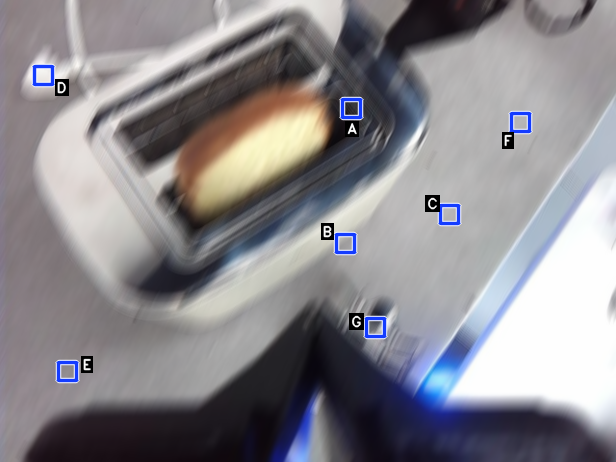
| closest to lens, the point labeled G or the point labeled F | The point labeled G |
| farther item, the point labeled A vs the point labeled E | The point labeled E |
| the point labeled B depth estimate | 46.3 cm |
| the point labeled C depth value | 48.2 cm |
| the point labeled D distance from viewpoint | 45.6 cm |
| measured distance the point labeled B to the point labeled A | 18.7 cm |
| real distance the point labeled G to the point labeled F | 30.1 cm |
